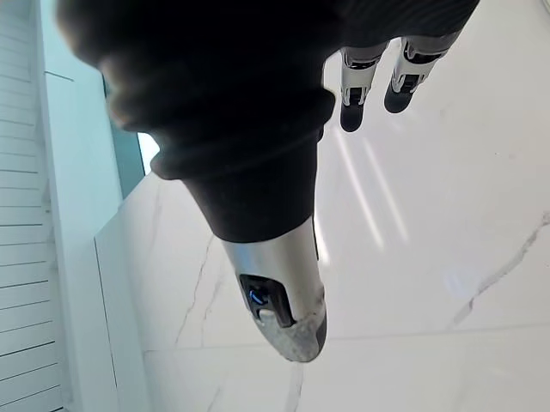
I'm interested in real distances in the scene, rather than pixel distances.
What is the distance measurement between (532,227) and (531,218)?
15 millimetres

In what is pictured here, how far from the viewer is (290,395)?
0.781 metres

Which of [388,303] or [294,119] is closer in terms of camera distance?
[294,119]

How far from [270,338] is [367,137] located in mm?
579

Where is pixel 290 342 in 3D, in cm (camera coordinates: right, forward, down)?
(0.7, 8.4, 4.1)

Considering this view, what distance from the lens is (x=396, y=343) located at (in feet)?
1.734

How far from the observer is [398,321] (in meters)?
0.528

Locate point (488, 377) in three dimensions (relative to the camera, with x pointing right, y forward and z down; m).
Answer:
(0.378, 0.440, 0.276)

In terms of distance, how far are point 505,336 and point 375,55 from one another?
550 millimetres

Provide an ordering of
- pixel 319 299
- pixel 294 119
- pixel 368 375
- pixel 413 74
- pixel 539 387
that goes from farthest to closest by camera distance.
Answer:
pixel 368 375
pixel 539 387
pixel 413 74
pixel 319 299
pixel 294 119

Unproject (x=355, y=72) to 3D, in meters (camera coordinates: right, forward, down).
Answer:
(0.045, 0.135, -0.075)

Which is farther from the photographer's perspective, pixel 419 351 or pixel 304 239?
pixel 419 351

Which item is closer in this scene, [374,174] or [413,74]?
[413,74]

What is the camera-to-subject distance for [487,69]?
0.451m

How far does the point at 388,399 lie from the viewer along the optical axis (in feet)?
1.769

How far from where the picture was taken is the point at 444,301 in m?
0.482

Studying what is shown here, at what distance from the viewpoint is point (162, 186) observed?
4.356 feet

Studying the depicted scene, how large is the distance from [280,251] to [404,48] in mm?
98

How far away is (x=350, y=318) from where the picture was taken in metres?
0.590

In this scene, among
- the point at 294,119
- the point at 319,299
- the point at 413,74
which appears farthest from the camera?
the point at 413,74

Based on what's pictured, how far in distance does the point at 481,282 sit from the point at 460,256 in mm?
53

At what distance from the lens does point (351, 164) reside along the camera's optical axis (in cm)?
59.7

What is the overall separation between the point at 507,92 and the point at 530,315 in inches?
14.66
